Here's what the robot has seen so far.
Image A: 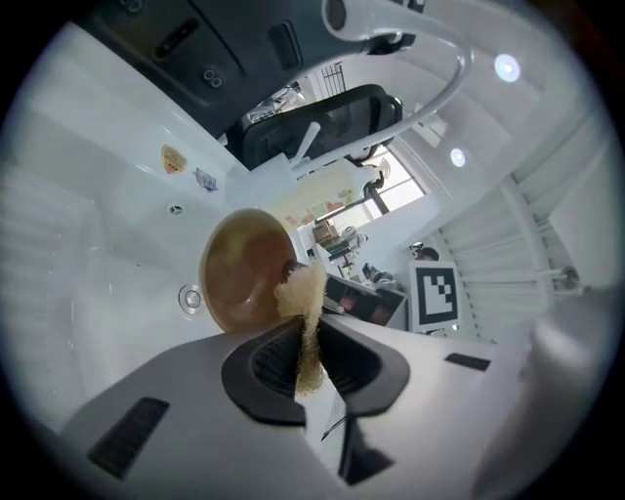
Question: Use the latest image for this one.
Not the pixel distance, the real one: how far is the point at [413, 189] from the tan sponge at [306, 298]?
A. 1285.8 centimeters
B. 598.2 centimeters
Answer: B.

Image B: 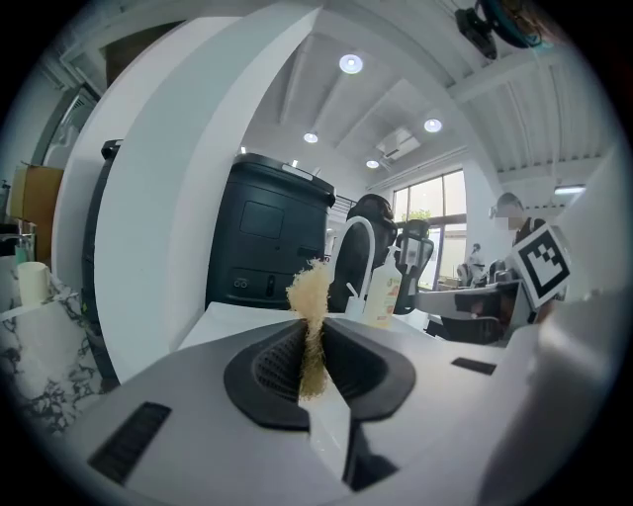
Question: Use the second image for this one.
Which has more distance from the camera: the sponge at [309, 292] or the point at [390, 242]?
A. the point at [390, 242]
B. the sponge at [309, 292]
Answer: A.

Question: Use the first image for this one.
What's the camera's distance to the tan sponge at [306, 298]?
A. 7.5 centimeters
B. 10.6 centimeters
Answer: B.

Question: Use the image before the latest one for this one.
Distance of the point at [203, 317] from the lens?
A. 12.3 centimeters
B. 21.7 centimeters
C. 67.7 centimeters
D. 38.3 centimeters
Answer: B.

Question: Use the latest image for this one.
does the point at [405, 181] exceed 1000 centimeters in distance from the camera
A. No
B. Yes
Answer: A.

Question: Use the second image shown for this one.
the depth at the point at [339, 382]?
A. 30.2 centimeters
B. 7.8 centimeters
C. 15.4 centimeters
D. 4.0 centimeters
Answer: B.

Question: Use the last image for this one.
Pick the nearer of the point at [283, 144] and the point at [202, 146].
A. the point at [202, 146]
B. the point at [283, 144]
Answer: A.

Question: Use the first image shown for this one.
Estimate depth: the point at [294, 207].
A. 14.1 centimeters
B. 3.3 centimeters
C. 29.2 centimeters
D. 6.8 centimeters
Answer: C.

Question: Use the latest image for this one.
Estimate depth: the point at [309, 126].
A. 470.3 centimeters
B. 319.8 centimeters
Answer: A.

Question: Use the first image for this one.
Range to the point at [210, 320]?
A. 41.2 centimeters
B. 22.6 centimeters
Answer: B.

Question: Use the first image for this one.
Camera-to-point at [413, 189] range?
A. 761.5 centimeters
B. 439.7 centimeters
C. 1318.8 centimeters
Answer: B.

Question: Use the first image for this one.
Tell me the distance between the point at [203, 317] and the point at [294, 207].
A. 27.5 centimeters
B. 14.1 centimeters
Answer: A.

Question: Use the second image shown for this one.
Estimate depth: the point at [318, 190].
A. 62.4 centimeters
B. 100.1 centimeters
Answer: A.

